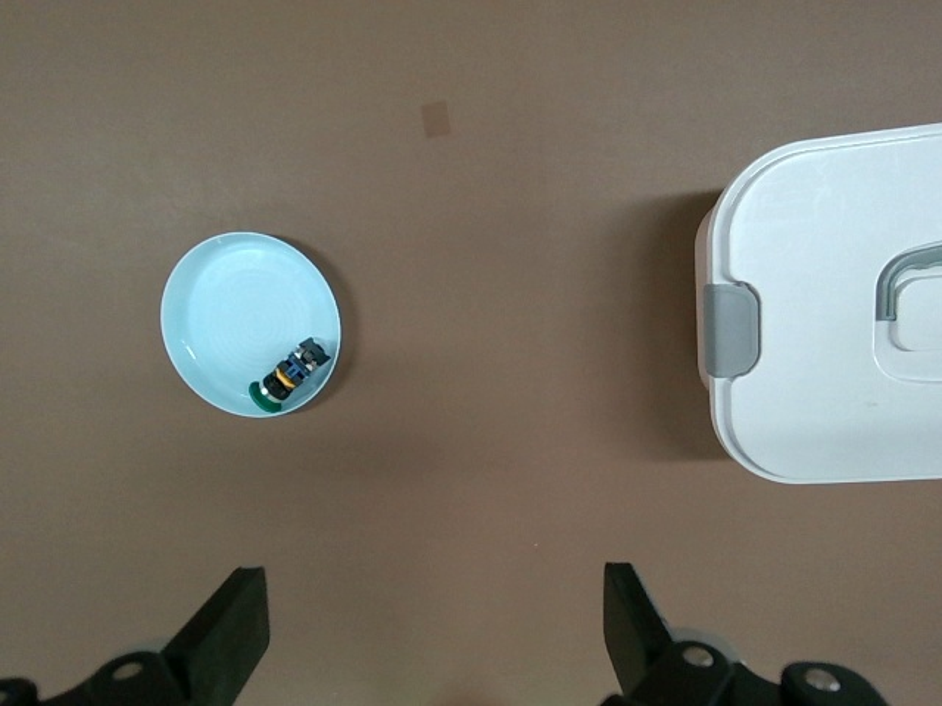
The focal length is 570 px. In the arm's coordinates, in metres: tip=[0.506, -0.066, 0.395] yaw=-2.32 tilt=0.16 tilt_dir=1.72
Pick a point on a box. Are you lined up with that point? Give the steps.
Box: at (839, 311)
Going straight down, the gripper lands at: (506, 335)
Offset right in the picture ≈ 0.231 m
Offset up in the picture ≈ 0.043 m
Picture right, in the arm's axes = (cos(yaw), sin(yaw)) = (cos(-2.32), sin(-2.32)) = (-0.681, -0.732)
Picture up, in the arm's axes = (-sin(yaw), cos(yaw)) = (0.732, -0.681)
Move = offset right × picture right + offset up × picture up = 0.231 × (-0.681, -0.732) + 0.043 × (0.732, -0.681) = (-0.126, -0.198) m
Goal = tip + move = (0.506, -0.066) + (-0.126, -0.198) = (0.380, -0.264) m
Distance to move = √((-0.126)² + (-0.198)²) = 0.235 m
Lined up (within 0.02 m)? 0.235 ≥ 0.02, so no
